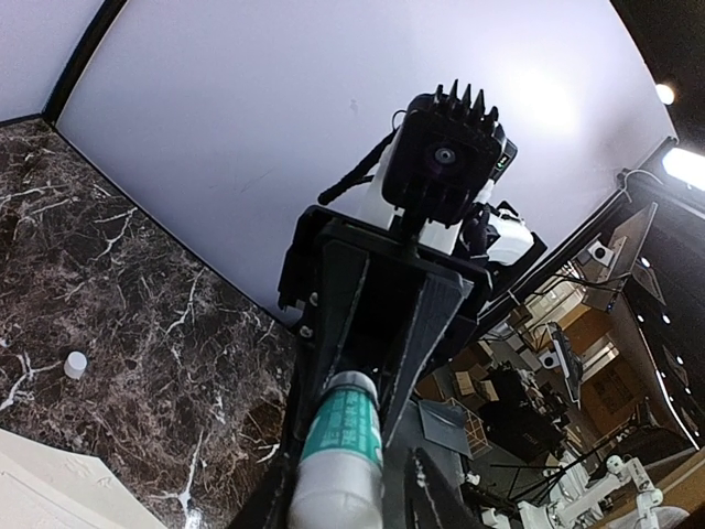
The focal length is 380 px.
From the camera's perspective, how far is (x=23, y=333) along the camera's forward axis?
0.316 meters

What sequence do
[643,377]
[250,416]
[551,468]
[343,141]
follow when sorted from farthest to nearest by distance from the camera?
[643,377], [551,468], [343,141], [250,416]

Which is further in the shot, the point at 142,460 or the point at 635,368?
the point at 635,368

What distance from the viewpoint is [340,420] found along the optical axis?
4.02 inches

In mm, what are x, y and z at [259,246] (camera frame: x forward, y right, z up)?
(733, -165, 39)

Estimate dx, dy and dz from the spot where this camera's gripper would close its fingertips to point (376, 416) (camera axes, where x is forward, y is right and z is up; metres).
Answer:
(0.026, 0.008, 0.005)

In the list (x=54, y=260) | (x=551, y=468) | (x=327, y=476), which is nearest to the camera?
(x=327, y=476)

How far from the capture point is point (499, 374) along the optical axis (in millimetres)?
3517

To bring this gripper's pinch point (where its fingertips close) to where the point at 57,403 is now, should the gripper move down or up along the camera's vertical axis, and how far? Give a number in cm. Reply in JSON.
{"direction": "down", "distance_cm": 9.2}

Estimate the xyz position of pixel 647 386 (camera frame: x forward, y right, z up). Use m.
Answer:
(3.562, 3.870, -1.526)

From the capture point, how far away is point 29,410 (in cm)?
27.1

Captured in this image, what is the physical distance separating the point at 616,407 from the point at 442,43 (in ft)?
16.648

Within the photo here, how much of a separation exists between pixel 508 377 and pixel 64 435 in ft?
12.471

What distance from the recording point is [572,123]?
60.8 cm

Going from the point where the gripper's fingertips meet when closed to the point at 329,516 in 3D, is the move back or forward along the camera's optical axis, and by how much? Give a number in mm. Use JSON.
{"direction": "back", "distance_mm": 26}

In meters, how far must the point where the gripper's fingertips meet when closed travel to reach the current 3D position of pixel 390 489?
0.620

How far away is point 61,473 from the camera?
256 millimetres

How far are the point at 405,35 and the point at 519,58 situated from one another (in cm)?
21.3

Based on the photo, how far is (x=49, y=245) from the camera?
0.417m

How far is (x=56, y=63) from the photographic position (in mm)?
511

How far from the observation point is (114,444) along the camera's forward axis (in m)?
0.326

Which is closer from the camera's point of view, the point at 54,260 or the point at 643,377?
the point at 54,260

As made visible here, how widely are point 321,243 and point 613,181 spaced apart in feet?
2.544

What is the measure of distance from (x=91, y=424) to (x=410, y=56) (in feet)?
2.315

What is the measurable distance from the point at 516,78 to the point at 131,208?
29.19 inches

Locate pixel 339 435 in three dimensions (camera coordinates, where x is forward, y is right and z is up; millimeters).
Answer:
(93, -1, -45)

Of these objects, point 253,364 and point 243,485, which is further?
point 253,364
